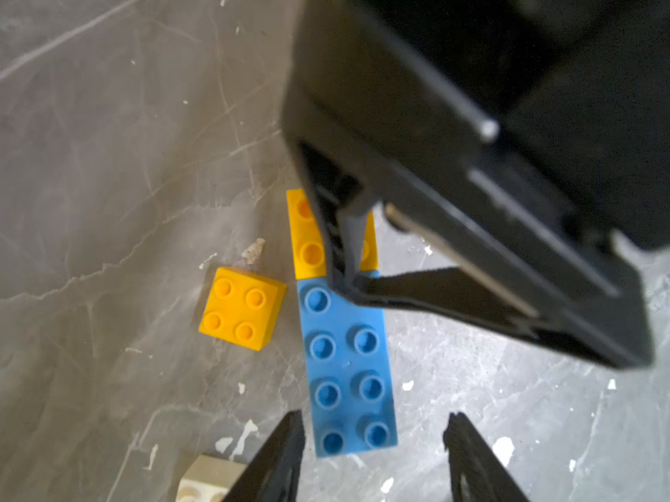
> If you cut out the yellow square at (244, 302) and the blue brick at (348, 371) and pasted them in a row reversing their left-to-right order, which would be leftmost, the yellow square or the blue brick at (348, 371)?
the blue brick
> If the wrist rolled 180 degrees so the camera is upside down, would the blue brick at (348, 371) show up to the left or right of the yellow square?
left
